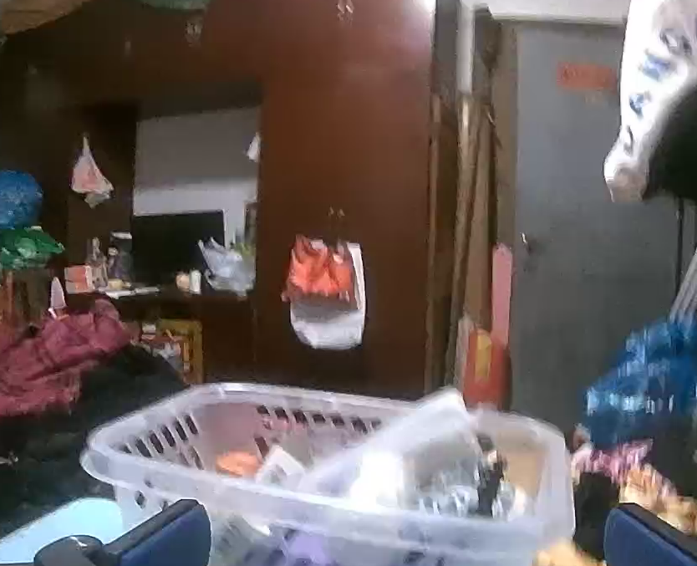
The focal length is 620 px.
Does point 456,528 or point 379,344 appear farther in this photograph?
point 379,344

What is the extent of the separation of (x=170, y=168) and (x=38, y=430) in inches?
93.73

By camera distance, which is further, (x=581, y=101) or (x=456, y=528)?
(x=581, y=101)

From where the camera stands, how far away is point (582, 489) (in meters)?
1.126

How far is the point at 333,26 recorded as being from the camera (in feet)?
8.400

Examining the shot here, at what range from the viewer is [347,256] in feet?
8.335

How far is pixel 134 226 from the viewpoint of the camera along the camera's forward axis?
3219mm

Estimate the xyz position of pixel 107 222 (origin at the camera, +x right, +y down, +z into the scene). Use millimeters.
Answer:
(-1329, -355, 3269)

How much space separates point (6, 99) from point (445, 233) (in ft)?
8.713

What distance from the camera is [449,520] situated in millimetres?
266

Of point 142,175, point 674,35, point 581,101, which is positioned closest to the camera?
point 674,35

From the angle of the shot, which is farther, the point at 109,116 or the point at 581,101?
the point at 109,116

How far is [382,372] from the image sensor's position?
2551 millimetres

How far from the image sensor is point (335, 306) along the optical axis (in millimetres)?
2554

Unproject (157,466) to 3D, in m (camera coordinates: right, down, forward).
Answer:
(-0.104, 0.095, 0.314)

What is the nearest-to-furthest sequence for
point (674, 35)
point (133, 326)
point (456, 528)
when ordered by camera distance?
point (456, 528) < point (674, 35) < point (133, 326)

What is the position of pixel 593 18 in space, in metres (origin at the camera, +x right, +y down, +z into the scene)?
(1.141, -1.318, 2.682)

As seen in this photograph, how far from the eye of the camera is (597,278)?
8.405 ft

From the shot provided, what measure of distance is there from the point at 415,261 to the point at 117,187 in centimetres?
183.0

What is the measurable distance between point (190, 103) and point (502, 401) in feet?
6.933

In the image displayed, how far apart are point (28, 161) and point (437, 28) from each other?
2.275 meters

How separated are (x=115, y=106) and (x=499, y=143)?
6.492 feet

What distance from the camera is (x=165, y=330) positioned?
2.834 metres
